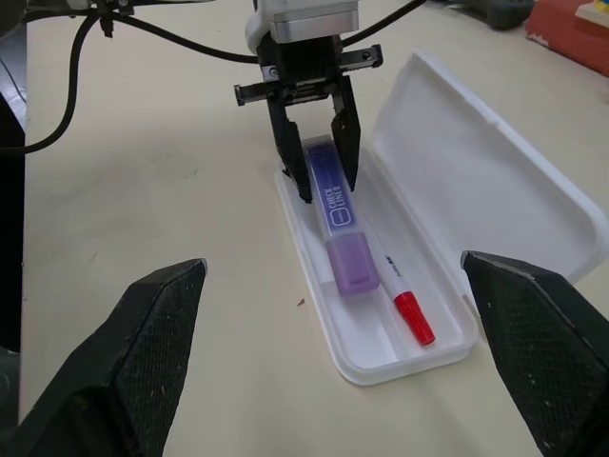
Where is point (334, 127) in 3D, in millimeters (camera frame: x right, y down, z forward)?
(26, -75, 276)

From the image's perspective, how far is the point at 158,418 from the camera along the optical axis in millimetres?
69

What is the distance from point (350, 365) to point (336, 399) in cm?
2.1

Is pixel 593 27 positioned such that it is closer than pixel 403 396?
No

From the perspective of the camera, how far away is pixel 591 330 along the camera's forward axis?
0.201ft

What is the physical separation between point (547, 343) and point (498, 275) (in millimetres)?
20

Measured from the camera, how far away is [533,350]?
72 millimetres

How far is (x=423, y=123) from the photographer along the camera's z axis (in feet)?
0.883

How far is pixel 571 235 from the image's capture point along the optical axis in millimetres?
177

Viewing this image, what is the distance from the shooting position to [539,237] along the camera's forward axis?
0.634 feet

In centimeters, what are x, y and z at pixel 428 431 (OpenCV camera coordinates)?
(6.9, 10.8, 19.5)

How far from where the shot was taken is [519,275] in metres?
0.077

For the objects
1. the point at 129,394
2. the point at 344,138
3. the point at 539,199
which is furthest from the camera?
the point at 344,138

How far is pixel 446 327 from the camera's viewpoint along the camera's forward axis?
0.236 meters

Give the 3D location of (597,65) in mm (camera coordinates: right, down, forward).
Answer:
(401, -219, 494)

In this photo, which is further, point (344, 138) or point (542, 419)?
point (344, 138)

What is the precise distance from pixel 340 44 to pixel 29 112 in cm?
32.6

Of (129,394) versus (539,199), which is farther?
(539,199)

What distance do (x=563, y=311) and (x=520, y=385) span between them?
2.2 centimetres

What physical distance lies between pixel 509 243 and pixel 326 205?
4.49 inches

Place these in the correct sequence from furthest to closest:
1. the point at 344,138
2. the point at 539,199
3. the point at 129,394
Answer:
the point at 344,138
the point at 539,199
the point at 129,394

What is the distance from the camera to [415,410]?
0.203 metres

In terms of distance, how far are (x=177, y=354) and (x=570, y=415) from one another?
0.075 meters
